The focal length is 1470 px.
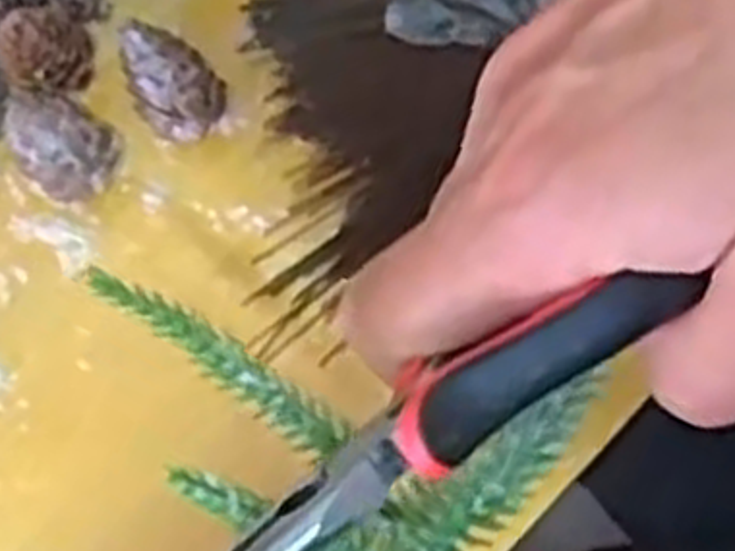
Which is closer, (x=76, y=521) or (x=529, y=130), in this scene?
(x=529, y=130)

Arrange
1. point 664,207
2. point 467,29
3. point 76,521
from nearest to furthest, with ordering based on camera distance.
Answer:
point 664,207, point 76,521, point 467,29

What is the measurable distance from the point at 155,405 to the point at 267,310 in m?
0.04

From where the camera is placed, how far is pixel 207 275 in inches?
15.07

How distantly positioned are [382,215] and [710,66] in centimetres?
19.5

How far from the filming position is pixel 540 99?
0.22m

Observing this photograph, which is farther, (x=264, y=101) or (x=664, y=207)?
(x=264, y=101)

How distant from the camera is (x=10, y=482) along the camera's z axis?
360mm

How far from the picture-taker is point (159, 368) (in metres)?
0.37

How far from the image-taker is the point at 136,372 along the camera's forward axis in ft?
1.21

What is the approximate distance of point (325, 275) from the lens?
0.38 m

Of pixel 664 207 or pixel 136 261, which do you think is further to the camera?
pixel 136 261

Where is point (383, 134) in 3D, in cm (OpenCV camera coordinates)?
(0.4, -3.8, 39.5)

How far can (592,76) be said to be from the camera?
0.21 m

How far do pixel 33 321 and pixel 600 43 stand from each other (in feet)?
0.67

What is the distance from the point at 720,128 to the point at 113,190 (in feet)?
0.74

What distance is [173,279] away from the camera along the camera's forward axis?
0.38m

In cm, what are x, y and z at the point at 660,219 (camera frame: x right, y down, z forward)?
(4.1, -0.8, 20.7)

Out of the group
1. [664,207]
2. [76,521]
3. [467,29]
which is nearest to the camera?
[664,207]

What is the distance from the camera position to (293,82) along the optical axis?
0.40 metres

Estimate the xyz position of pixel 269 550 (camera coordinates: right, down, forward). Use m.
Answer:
(-0.014, 0.041, 0.215)

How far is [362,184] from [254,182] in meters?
0.03

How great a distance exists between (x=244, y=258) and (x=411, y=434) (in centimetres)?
17.4
